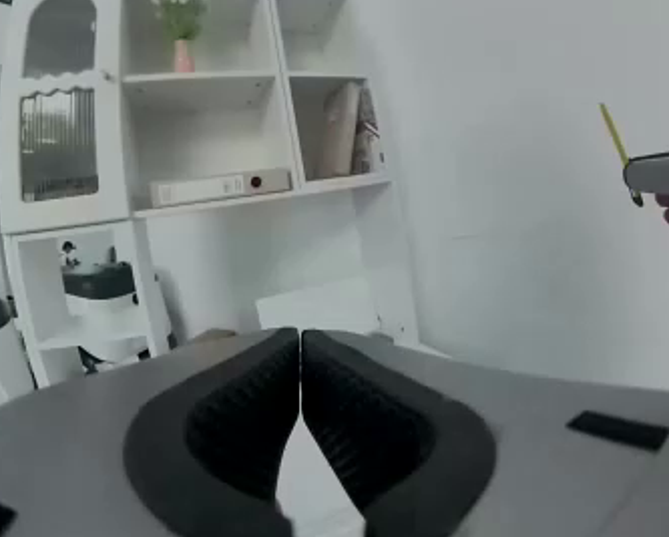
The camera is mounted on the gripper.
**Along the viewing direction, how far away is pixel [107, 157] in cm?**
49.9 cm

**Estimate how far from the lens pixel [115, 389] is. I need it in cm.**
6.9 cm

**How far from the camera would you say pixel [167, 71] is in cm?**
63.7 cm

**Range to pixel [272, 97] in cm?**
70.3 cm

**Tell me if pixel [495, 29] is nearer to the camera than 200 cm. (yes/no)**
yes

